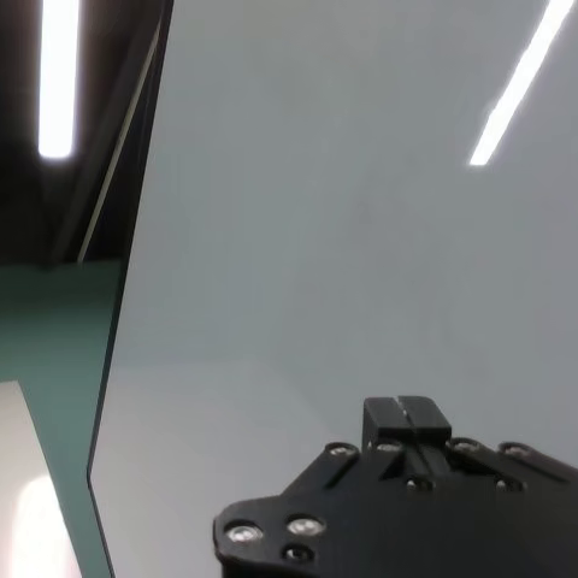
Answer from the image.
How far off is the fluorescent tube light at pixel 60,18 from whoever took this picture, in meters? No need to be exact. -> approximately 1.71 m
